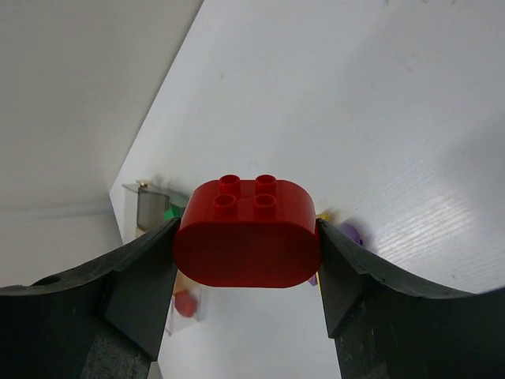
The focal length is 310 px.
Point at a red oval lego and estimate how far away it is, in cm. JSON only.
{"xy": [246, 232], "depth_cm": 11.8}
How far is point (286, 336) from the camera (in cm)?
43.8
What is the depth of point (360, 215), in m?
0.350
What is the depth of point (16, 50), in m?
0.487
